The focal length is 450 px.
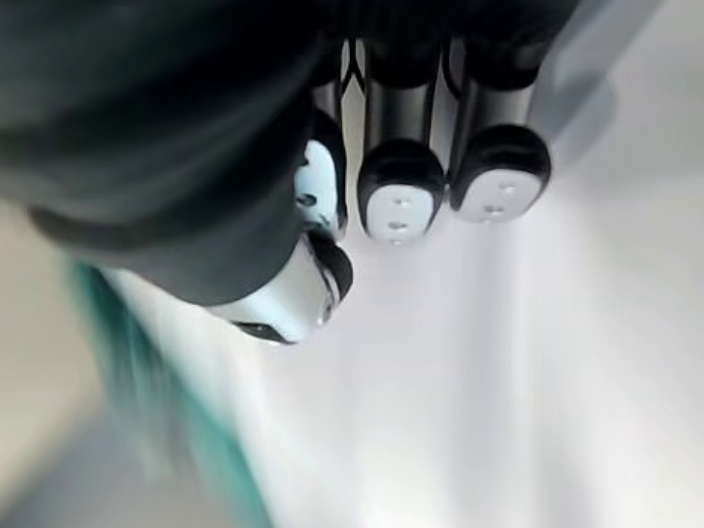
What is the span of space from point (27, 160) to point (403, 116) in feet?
0.249

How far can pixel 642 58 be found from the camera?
14.2cm

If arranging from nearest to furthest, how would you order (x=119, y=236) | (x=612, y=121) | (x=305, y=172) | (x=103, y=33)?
(x=103, y=33) → (x=119, y=236) → (x=305, y=172) → (x=612, y=121)

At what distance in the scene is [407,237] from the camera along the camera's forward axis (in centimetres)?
12.7

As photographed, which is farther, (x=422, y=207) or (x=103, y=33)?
(x=422, y=207)

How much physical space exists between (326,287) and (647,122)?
4.56 inches

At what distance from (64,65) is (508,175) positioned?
83 mm

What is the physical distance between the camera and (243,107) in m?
0.062

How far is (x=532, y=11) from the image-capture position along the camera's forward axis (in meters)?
0.079

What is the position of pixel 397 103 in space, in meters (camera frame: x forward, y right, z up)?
(0.106, 0.010, 0.037)

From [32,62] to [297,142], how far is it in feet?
0.123

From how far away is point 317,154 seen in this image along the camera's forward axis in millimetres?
110

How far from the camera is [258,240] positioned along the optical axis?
8.0 centimetres

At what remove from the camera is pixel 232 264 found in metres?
0.082

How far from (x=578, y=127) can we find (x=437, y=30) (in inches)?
3.95

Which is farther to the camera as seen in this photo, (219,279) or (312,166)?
(312,166)

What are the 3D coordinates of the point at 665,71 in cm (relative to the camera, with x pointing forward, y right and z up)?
(13.9, 9.4, 5.8)

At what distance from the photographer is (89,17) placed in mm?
48

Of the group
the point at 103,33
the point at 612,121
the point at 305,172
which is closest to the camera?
the point at 103,33

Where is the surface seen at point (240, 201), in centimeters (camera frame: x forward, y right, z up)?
(7.1, -1.7, 1.0)

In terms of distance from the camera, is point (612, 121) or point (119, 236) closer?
point (119, 236)

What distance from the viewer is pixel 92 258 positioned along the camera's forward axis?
76mm
